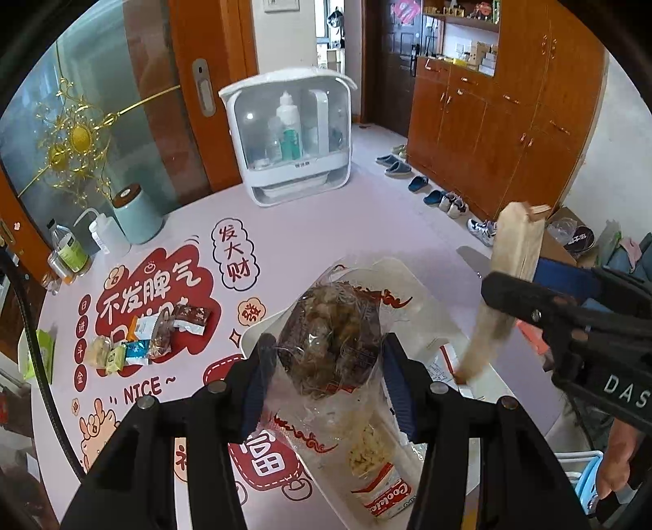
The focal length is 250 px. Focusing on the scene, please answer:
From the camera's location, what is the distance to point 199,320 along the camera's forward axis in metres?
0.39

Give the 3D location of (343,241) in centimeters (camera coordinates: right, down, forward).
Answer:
(3.8, -6.8, 49.4)

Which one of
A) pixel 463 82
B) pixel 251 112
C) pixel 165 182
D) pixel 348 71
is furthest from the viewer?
pixel 348 71

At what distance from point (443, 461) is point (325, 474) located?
274 mm

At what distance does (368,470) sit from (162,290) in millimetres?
482

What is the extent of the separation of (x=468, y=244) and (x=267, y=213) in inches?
56.30

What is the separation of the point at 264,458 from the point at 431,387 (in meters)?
0.30

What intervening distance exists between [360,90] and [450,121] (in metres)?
1.65

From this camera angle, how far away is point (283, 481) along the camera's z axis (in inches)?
9.66

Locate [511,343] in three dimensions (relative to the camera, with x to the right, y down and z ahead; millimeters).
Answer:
(332, 119, 341)

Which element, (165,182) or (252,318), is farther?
(165,182)

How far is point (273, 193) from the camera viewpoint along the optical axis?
547 mm

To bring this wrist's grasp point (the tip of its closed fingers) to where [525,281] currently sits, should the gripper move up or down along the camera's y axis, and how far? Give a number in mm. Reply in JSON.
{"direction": "up", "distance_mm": 32}

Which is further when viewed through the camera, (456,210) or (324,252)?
(456,210)

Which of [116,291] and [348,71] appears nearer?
[116,291]

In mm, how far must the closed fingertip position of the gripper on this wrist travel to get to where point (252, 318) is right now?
295

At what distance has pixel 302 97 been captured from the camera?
1.397 ft

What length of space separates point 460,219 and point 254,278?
1690mm

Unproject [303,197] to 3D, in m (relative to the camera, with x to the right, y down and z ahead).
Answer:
(-0.050, -0.192, 0.587)

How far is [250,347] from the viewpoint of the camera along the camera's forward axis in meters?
0.28

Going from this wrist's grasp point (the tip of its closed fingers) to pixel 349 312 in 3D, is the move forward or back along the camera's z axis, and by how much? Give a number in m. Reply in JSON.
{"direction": "back", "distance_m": 0.026}

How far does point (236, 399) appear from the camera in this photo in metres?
0.07

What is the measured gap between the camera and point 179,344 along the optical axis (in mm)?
368

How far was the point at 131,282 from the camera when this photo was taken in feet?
1.48

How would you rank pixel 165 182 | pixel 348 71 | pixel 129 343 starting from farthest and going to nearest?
pixel 348 71, pixel 165 182, pixel 129 343

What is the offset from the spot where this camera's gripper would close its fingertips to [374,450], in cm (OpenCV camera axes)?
(6.1, 17.5, 11.4)

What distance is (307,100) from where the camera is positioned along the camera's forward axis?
0.43 meters
